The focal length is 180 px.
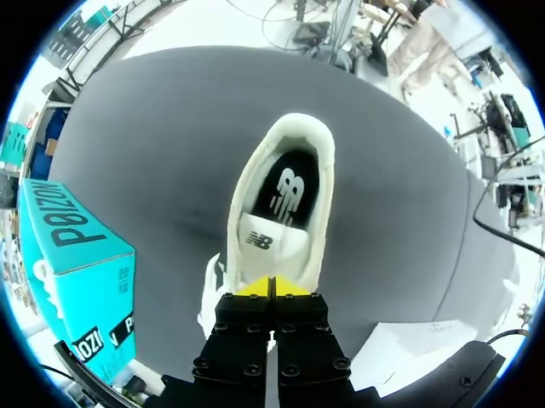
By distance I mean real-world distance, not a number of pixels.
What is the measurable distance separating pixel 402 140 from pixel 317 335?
30.6 cm

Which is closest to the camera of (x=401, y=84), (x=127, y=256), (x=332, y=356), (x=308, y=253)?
(x=332, y=356)

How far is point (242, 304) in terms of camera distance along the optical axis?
0.074m

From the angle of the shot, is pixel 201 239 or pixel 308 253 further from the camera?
pixel 201 239

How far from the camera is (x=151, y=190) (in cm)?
21.7

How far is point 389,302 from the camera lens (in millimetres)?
217

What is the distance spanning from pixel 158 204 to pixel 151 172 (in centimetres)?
5.2

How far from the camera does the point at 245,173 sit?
0.457ft

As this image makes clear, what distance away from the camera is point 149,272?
0.212m

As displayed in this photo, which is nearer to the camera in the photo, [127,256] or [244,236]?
[244,236]

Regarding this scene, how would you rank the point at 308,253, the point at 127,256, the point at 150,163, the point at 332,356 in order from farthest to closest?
the point at 150,163, the point at 127,256, the point at 308,253, the point at 332,356

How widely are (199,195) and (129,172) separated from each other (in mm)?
144

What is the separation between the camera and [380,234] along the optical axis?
22.0cm

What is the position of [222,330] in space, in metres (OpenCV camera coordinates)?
(-0.022, 0.052, 0.061)

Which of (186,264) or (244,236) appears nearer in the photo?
(244,236)

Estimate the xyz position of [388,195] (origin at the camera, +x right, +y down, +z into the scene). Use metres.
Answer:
(0.168, -0.018, 0.223)

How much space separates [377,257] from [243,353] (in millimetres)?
233

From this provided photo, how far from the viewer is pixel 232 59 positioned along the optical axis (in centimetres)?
22.8

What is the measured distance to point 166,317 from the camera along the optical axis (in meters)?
0.210

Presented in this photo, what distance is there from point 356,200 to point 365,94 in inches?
7.33

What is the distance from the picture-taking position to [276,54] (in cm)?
22.9

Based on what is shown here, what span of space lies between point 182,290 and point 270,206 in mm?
175

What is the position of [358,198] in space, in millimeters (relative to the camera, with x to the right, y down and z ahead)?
(113, -13, 221)
